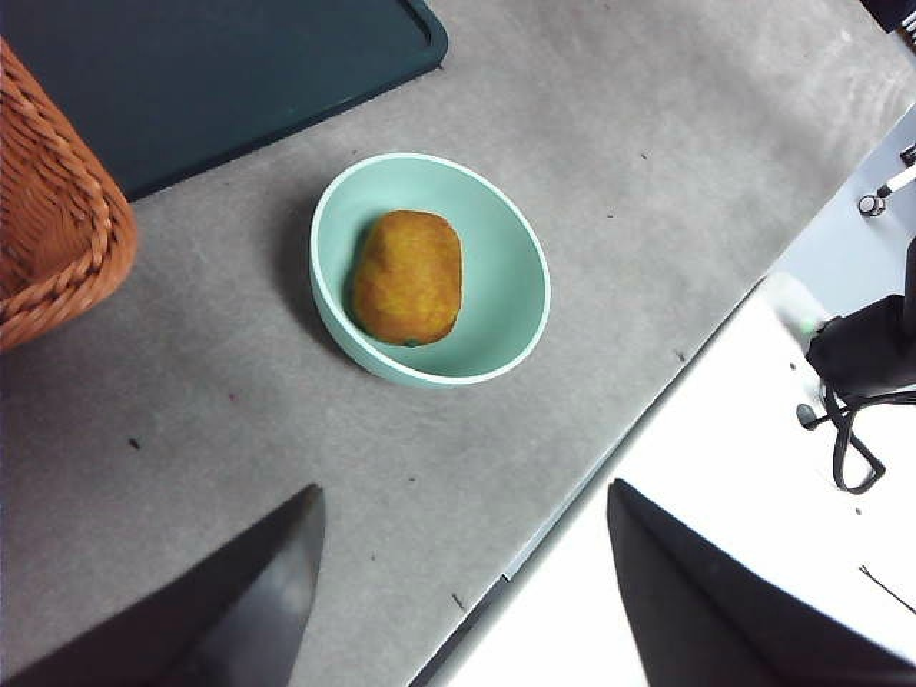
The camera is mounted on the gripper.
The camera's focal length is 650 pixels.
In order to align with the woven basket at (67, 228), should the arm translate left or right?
left

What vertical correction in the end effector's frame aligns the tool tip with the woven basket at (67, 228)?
26 mm up

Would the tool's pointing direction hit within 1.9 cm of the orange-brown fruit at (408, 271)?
no

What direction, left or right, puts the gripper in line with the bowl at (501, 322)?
right

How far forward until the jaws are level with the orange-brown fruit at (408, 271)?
approx. 193 mm

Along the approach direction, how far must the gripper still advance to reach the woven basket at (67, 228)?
approx. 137 mm

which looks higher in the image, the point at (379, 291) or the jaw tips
the point at (379, 291)

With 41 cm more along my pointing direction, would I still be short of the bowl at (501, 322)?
no

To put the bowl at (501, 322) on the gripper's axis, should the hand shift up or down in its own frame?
down

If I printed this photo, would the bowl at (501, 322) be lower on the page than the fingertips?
no

